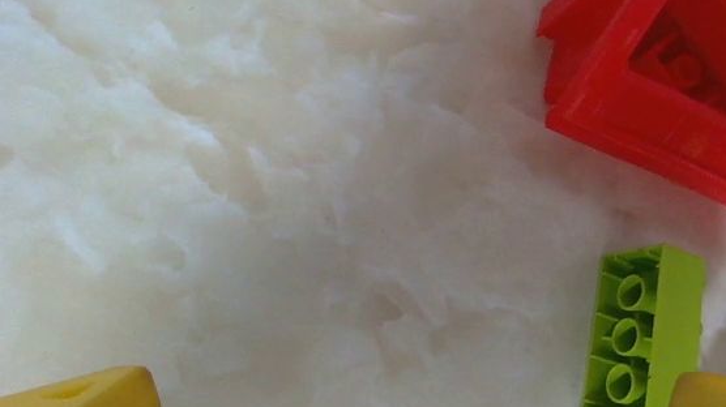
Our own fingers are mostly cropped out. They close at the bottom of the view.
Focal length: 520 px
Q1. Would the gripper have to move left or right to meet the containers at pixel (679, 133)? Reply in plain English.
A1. Right, as far as I can tell.

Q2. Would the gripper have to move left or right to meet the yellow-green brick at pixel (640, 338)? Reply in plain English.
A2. Right, as far as I can tell.

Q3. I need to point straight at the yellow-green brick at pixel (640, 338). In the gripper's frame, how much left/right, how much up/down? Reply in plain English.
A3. Go 7.7 cm right and 4.3 cm down.

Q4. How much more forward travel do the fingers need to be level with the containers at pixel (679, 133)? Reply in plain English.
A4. 9.9 cm or so.

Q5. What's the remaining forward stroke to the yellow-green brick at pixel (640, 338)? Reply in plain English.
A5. 6.7 cm from the fingertips.

